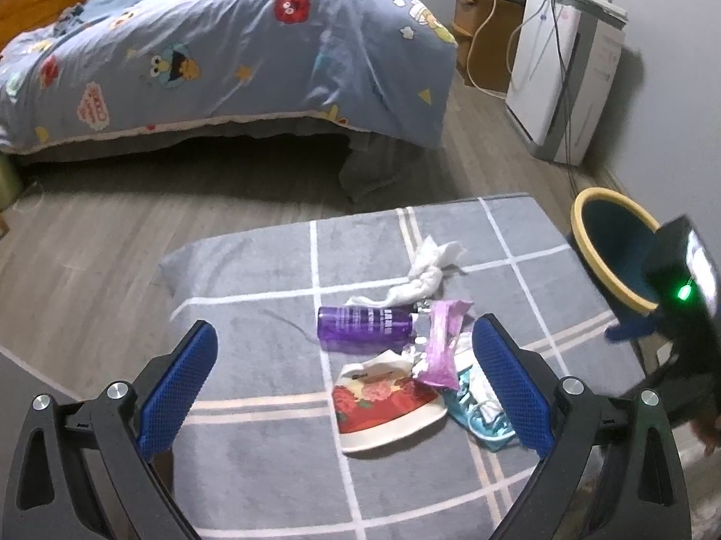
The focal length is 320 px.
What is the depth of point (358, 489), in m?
0.20
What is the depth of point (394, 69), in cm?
57.2
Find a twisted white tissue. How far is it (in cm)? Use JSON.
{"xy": [424, 274], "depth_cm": 32.8}
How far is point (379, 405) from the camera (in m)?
0.24
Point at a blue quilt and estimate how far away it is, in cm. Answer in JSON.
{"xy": [304, 32], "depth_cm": 55.4}
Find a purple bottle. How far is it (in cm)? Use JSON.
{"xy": [344, 328], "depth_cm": 28.5}
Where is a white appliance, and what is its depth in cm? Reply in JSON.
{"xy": [572, 104], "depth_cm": 79.4}
